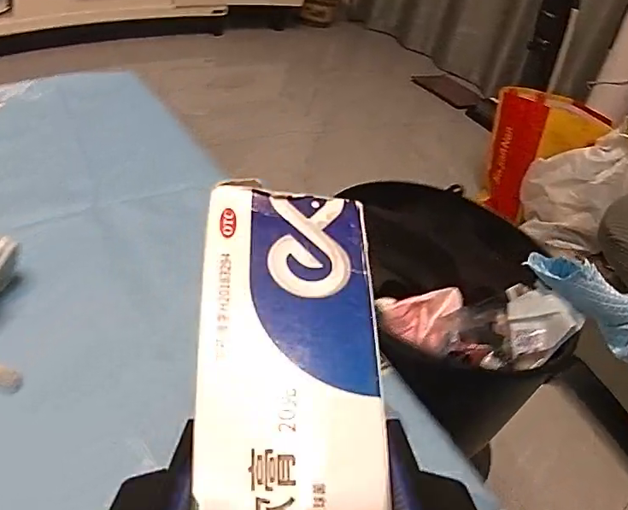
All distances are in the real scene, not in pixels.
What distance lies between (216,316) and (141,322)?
19.3 cm

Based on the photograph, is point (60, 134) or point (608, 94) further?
point (608, 94)

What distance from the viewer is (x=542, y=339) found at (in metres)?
0.38

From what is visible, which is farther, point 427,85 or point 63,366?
point 427,85

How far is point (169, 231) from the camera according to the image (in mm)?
353

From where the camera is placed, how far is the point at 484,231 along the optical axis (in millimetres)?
474

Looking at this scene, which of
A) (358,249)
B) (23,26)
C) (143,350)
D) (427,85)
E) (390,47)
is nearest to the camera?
(358,249)

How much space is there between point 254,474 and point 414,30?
2653mm

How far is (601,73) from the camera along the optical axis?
59.66 inches

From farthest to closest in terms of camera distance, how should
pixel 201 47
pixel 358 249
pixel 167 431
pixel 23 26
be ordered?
pixel 201 47 → pixel 23 26 → pixel 167 431 → pixel 358 249

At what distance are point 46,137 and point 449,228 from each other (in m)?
0.38

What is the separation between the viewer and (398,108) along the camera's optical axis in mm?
1769

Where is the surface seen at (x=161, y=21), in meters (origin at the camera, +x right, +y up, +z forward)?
(-0.577, 0.913, 1.835)

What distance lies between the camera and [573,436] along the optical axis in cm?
82.1

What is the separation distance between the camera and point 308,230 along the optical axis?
0.13m

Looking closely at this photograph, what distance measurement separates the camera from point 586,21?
1661 mm

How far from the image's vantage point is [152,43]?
1.78 metres

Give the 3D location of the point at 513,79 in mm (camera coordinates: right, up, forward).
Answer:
(850, 761, 2055)

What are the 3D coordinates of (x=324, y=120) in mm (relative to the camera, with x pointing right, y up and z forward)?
(32, 406, 1547)

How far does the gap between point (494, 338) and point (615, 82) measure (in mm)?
1522

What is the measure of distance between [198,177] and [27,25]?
1.57 metres

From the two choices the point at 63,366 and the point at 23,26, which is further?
the point at 23,26

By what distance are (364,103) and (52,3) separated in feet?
3.72
